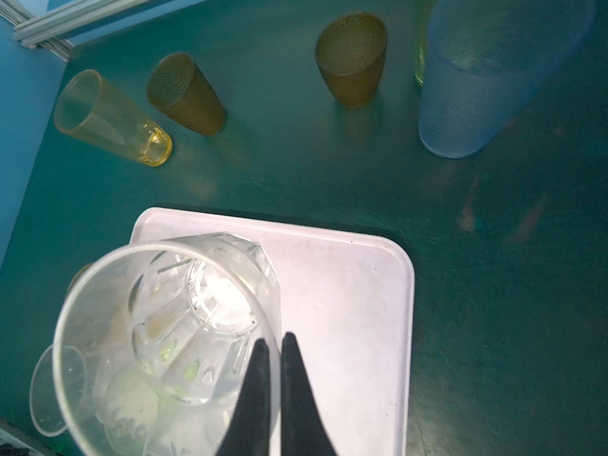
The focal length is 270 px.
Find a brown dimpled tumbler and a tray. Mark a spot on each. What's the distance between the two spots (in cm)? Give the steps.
Brown dimpled tumbler: pixel (350, 50), depth ≈ 29.9 cm
Tray: pixel (345, 275), depth ≈ 29.6 cm
Gap in the image plane ≈ 23.2 cm
Depth gap = 29.9 - 29.6 = 0.3 cm
Total distance = sqrt(gap in the image plane^2 + depth gap^2) = sqrt(23.2^2 + 0.3^2) = 23.2 cm
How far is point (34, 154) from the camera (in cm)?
61.2
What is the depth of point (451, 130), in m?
0.24
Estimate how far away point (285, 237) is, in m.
0.33
